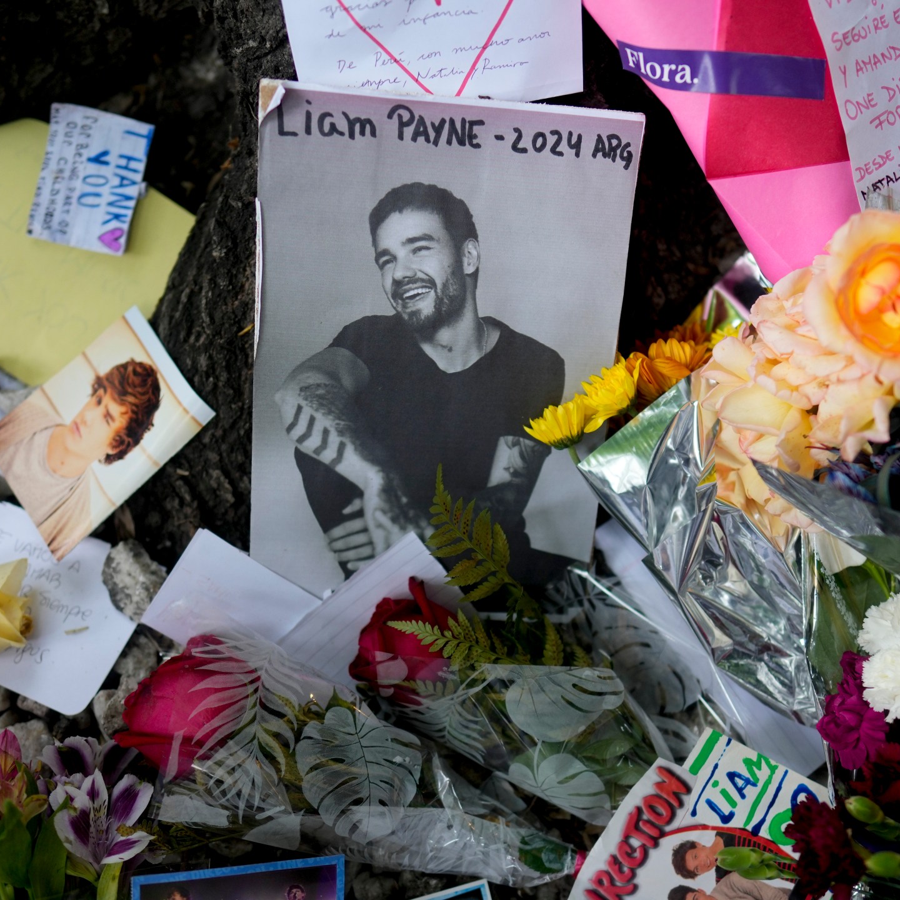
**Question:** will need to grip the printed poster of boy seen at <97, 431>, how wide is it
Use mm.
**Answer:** Around 82 mm

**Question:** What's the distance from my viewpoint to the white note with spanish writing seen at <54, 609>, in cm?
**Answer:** Around 61.4 cm

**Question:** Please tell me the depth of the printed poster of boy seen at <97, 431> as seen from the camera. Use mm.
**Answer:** Around 620 mm

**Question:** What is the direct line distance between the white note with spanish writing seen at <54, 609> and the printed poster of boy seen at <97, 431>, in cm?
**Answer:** Around 10.5 cm

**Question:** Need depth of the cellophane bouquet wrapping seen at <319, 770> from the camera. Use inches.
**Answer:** Around 19.3 in

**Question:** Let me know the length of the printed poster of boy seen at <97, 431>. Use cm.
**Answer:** Around 12.2 cm

